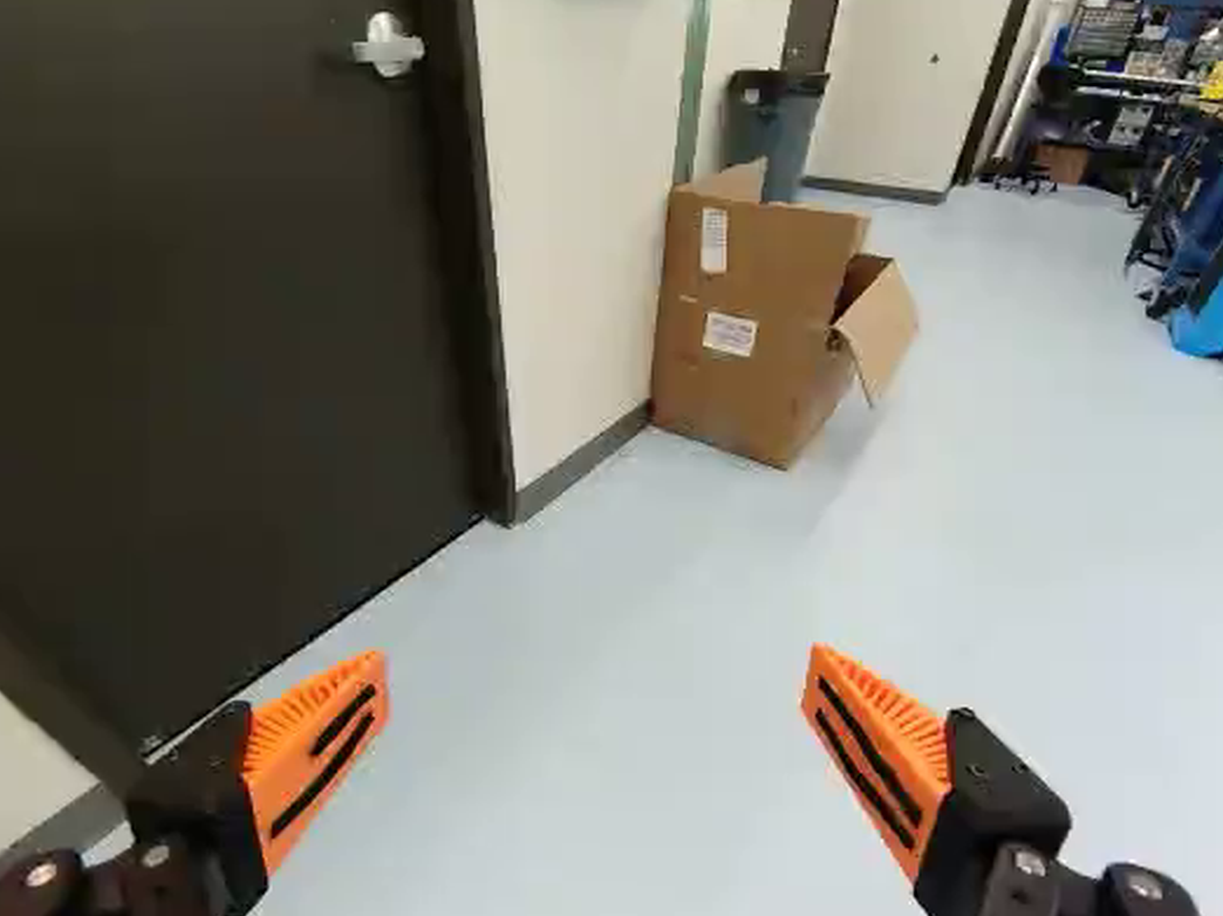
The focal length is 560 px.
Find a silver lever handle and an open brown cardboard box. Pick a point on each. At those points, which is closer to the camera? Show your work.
Silver lever handle: at (392, 48), depth ≈ 81.0 cm
Open brown cardboard box: at (750, 336), depth ≈ 151.9 cm
Depths: 81.0 < 151.9
Closer: silver lever handle
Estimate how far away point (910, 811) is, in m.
0.12
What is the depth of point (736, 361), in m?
1.58
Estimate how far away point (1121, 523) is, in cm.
153.3
